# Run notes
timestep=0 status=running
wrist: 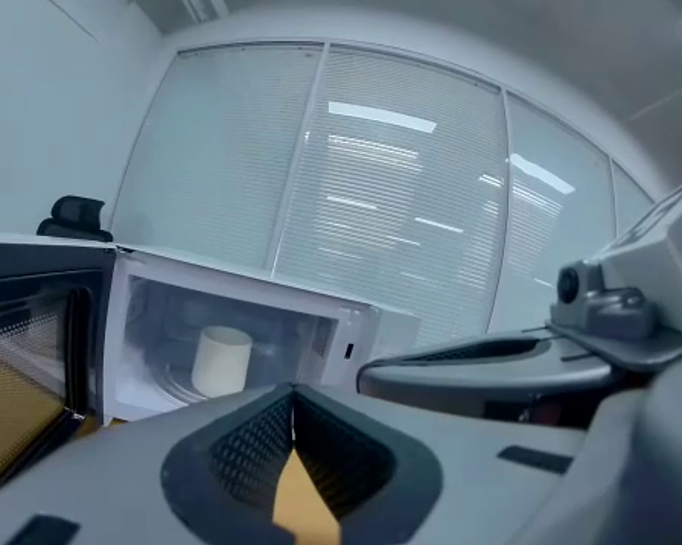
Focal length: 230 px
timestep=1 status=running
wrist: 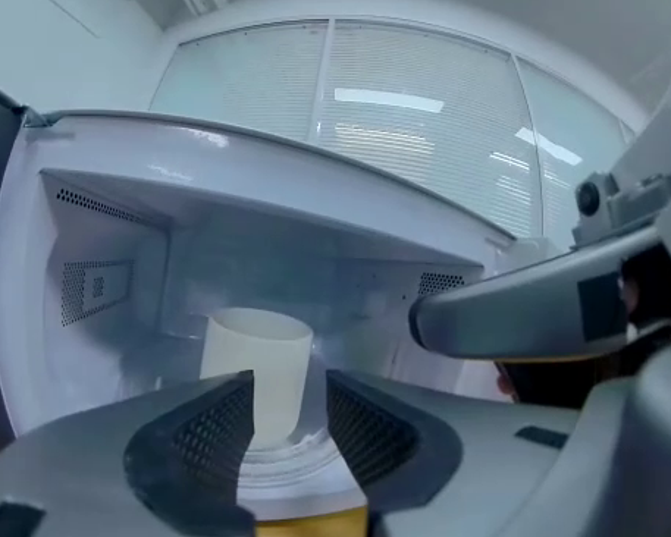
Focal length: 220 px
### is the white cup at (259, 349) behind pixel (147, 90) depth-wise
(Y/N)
N

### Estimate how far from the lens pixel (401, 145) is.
Judging by eye, pixel (401, 145) is 90.7 cm from the camera.

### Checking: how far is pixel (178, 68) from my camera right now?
The camera is separated from pixel (178, 68) by 94.4 cm.

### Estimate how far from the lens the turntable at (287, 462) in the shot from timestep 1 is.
The camera sees the turntable at (287, 462) in the shot from timestep 1 at a depth of 13.9 cm.

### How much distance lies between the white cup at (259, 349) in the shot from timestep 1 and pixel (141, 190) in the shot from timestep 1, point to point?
The Euclidean distance from the white cup at (259, 349) in the shot from timestep 1 to pixel (141, 190) in the shot from timestep 1 measures 11.7 cm.

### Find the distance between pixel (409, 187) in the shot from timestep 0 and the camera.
The depth at pixel (409, 187) in the shot from timestep 0 is 110.1 cm.

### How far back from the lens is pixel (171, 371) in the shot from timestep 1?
In camera coordinates, pixel (171, 371) in the shot from timestep 1 has a depth of 20.5 cm.

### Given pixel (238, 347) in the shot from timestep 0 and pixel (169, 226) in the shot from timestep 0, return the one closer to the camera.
Depth-wise, of pixel (238, 347) in the shot from timestep 0 and pixel (169, 226) in the shot from timestep 0, the nearer is pixel (238, 347) in the shot from timestep 0.

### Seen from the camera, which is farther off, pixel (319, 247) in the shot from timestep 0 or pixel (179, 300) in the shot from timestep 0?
As for pixel (319, 247) in the shot from timestep 0 and pixel (179, 300) in the shot from timestep 0, the farther away is pixel (319, 247) in the shot from timestep 0.

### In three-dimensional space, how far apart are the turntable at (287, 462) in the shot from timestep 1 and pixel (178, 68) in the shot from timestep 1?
The estimated distance from pixel (178, 68) in the shot from timestep 1 to the turntable at (287, 462) in the shot from timestep 1 is 201.0 cm.

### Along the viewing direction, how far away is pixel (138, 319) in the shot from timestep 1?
The image puts pixel (138, 319) in the shot from timestep 1 at a depth of 23.9 cm.

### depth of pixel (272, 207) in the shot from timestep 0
From the lens, pixel (272, 207) in the shot from timestep 0 is about 107.2 cm away.

